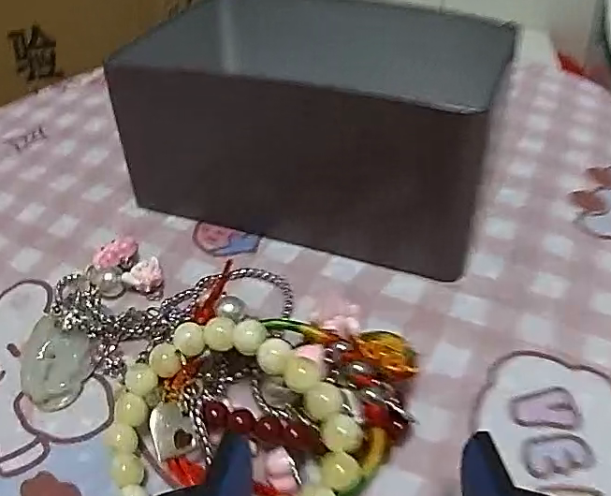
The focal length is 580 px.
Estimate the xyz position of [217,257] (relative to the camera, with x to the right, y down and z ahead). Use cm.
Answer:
(-3.3, 0.3, 21.5)

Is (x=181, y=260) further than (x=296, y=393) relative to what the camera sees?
Yes

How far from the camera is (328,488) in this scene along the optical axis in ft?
0.44

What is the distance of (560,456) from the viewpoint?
0.477 ft

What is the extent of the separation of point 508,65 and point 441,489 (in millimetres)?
142

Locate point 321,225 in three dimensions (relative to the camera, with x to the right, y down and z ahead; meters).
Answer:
(0.006, -0.008, 0.206)

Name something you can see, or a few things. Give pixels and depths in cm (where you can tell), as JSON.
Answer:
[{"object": "open grey metal box", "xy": [310, 160], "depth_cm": 19.0}, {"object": "cream bead bracelet", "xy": [300, 375]}, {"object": "pale jade pendant", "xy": [57, 366], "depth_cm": 17.5}]

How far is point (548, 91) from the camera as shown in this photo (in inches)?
12.29

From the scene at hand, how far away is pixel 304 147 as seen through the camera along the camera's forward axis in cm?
18.8

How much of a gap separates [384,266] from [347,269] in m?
0.01

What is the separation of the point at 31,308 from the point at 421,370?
0.465 ft

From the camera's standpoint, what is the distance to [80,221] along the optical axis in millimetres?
237

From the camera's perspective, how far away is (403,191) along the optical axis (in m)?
0.18

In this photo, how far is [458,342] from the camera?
180mm

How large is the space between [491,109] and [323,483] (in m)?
0.12

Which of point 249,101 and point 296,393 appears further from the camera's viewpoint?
point 249,101

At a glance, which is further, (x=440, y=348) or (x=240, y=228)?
(x=240, y=228)

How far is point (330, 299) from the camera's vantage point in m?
0.20
